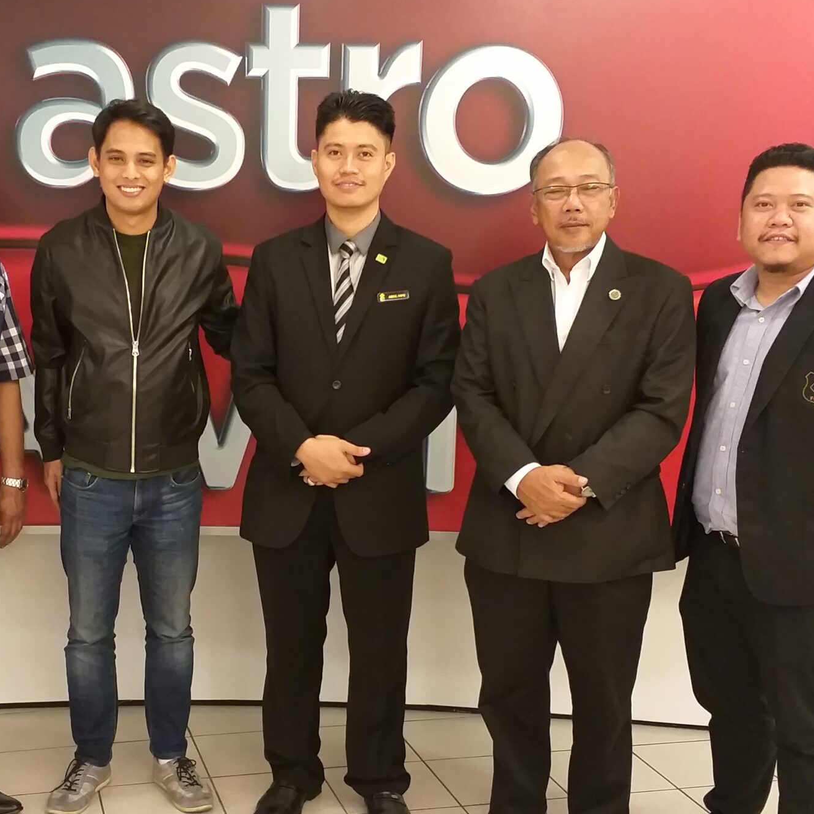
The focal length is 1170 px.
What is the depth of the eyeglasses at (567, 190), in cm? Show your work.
Opposite edges: (533, 192), (616, 186)
Actual span ≈ 17.1 cm
Apparent span = √((616 − 533)² + (192 − 186)²) = 83 px
Depth = focal length × actual span / apparent span = 1170 × 17.1 / 83 = 241.0 cm
